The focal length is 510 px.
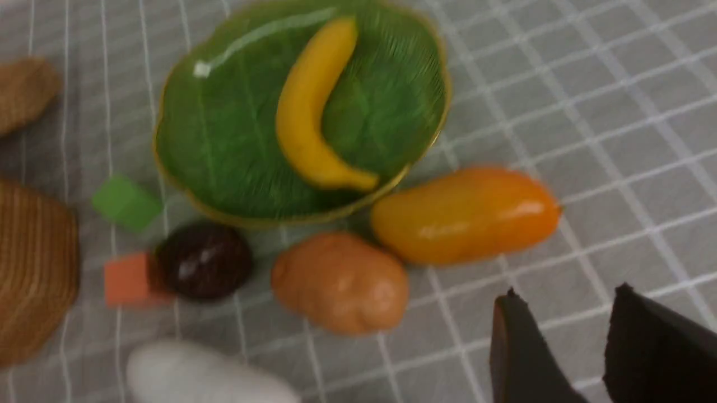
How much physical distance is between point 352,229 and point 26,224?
0.823ft

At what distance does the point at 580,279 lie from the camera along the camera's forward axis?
1.060ft

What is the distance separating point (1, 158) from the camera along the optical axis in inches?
20.04

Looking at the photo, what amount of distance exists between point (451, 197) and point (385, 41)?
18.8 cm

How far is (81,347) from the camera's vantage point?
399 mm

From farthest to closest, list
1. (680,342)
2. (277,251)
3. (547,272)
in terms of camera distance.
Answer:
(277,251) > (547,272) > (680,342)

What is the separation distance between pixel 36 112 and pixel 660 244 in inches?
20.85

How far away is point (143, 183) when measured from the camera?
44.7cm

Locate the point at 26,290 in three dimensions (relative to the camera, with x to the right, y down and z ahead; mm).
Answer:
(-249, 58, 370)

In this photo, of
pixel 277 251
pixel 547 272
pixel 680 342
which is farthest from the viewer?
pixel 277 251

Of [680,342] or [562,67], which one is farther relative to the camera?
[562,67]

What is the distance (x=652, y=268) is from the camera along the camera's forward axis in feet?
1.030

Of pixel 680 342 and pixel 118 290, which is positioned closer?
pixel 680 342

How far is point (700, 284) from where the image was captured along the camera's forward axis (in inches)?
11.92

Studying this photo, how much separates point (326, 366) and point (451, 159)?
17.5 centimetres

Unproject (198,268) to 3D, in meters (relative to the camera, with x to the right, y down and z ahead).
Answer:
(-0.115, 0.039, 0.344)

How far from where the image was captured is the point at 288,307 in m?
0.332

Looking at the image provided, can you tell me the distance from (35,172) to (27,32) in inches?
8.64

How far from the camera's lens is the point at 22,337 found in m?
0.388

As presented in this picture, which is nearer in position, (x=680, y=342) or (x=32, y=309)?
(x=680, y=342)

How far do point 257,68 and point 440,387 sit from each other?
0.314m

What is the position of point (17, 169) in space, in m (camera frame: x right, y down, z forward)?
(-0.342, -0.040, 0.496)

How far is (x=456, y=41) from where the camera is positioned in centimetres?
43.0
